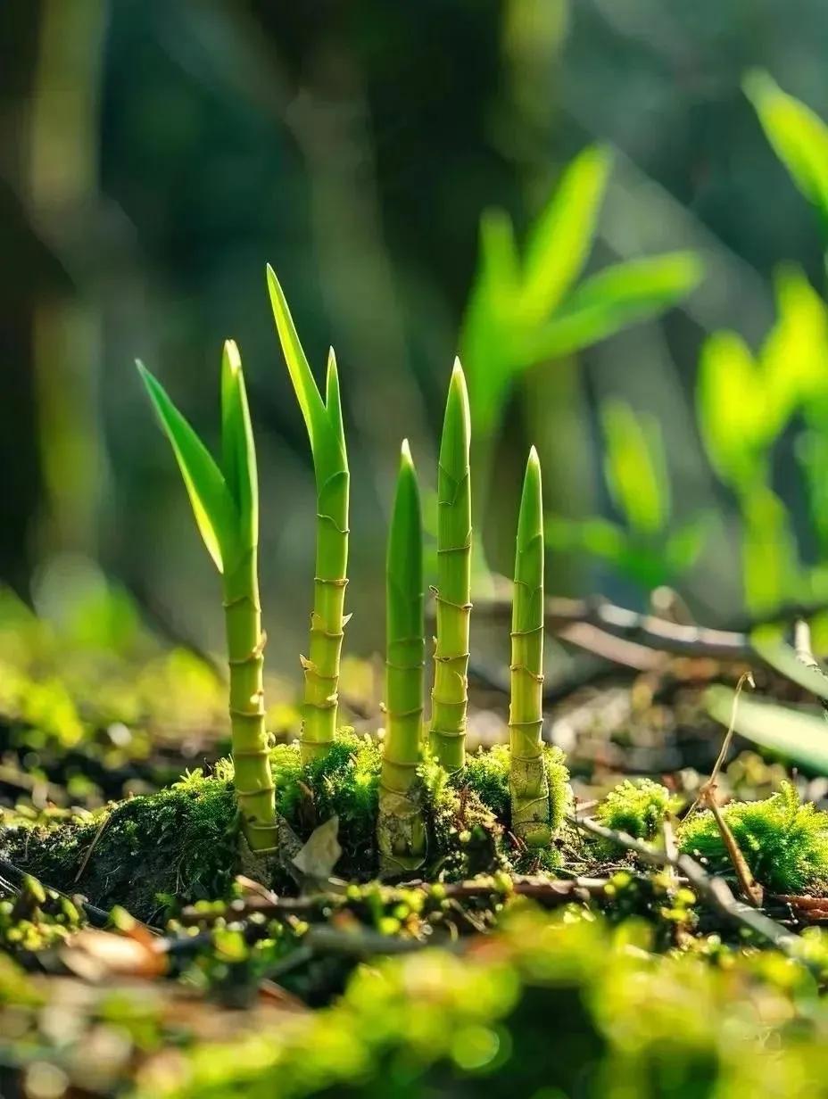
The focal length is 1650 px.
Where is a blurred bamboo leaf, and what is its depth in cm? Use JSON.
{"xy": [550, 293], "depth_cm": 62.3}
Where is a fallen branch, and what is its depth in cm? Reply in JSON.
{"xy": [704, 888], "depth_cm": 36.4}
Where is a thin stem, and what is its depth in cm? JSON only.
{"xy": [454, 582], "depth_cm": 39.8}
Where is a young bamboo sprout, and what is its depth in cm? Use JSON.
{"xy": [239, 577], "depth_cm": 37.6}
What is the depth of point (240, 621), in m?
0.383
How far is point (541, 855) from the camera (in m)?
0.405
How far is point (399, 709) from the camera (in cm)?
38.6
